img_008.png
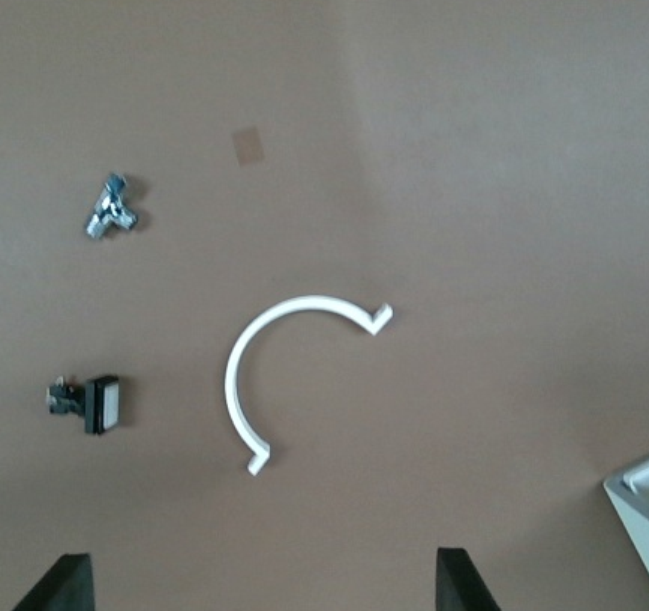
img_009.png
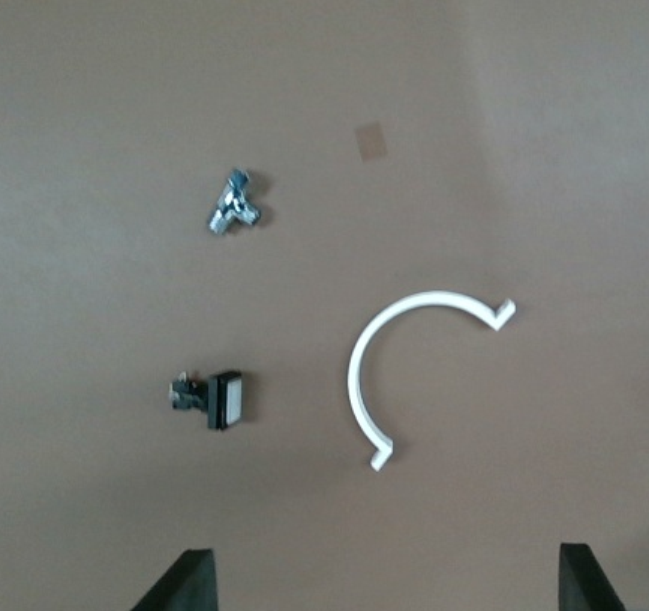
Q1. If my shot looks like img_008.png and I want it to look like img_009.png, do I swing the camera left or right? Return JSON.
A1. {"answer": "left"}

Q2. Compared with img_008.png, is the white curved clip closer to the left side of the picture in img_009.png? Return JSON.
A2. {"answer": "no"}

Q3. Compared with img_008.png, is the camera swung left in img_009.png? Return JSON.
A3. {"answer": "yes"}

